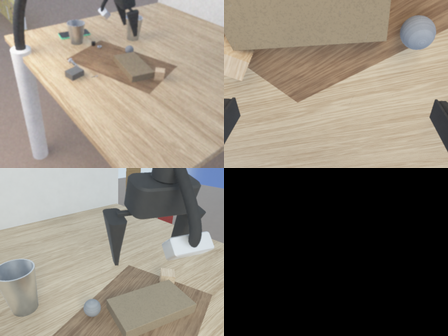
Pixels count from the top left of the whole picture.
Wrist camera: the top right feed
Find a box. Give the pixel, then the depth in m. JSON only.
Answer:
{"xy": [297, 1], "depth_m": 0.210}

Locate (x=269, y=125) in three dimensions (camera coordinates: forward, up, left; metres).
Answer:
(0.433, -0.082, 0.132)

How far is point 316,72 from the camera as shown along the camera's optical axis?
323 mm

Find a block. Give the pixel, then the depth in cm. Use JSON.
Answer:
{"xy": [231, 61], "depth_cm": 25.7}

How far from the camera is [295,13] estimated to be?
220mm

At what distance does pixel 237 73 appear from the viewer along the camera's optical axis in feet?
0.895

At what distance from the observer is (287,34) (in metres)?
0.240

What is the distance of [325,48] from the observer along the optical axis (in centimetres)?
29.0

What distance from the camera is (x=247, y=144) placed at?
0.489 metres

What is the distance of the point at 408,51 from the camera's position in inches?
11.56

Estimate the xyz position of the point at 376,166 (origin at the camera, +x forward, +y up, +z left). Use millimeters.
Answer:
(595, -227, -111)

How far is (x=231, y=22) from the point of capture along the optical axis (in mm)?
227

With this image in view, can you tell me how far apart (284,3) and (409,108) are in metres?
0.290

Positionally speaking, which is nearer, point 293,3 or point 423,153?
point 293,3

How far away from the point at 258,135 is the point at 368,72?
28.1 cm

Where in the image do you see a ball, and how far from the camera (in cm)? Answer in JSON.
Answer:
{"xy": [417, 32], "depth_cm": 22.9}

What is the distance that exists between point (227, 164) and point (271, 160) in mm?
118

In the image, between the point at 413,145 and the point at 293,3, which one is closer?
the point at 293,3

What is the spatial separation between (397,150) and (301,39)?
39.5 cm
